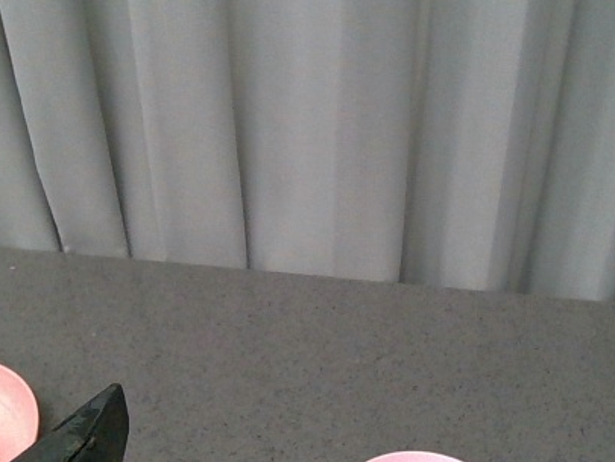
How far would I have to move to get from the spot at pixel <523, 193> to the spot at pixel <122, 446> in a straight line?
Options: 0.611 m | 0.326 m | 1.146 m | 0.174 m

0.611 m

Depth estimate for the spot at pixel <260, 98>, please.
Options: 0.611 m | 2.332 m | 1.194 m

0.611 m

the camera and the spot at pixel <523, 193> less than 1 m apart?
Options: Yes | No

Yes

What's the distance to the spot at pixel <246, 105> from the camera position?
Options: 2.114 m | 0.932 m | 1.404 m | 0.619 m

0.619 m

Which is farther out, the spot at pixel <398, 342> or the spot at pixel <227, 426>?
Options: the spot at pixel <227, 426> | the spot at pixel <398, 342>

the spot at pixel <398, 342>

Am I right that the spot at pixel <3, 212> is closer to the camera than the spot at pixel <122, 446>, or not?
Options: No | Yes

No

